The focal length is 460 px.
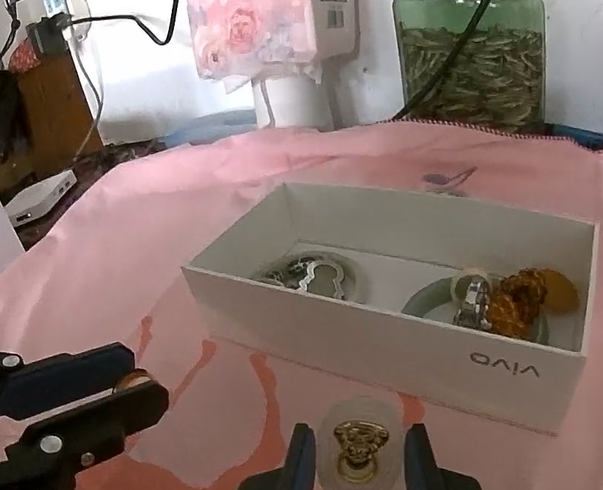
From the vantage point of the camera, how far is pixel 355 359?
0.606ft

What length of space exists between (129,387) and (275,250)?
0.514 ft

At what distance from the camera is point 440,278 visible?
22.7 centimetres

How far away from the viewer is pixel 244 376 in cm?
21.6

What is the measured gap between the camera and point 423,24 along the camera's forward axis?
31.1cm

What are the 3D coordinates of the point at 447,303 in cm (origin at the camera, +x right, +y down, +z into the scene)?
(7.5, 2.9, 22.4)

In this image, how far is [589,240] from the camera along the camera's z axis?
0.187 meters

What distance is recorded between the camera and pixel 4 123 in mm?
1978

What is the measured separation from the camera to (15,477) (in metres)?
0.092

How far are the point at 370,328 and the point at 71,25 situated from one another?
64.5 centimetres

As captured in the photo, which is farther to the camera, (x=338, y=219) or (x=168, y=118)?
(x=168, y=118)

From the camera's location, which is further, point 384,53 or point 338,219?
point 384,53

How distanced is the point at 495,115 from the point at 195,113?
403mm

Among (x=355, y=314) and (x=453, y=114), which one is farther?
(x=453, y=114)

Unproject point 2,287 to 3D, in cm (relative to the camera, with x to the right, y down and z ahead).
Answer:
(-27.5, 2.5, 35.1)

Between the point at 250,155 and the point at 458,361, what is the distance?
292 mm

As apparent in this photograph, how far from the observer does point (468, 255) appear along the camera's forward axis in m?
0.237

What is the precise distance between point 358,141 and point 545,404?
0.241m

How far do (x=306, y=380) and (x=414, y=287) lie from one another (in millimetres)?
81

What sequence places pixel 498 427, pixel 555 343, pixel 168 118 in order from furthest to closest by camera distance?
pixel 168 118, pixel 555 343, pixel 498 427

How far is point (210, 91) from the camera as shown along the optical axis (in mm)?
556

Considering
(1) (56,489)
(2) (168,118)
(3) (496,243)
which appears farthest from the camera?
(2) (168,118)

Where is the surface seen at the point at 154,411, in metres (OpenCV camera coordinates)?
(-0.053, 0.056, 0.146)
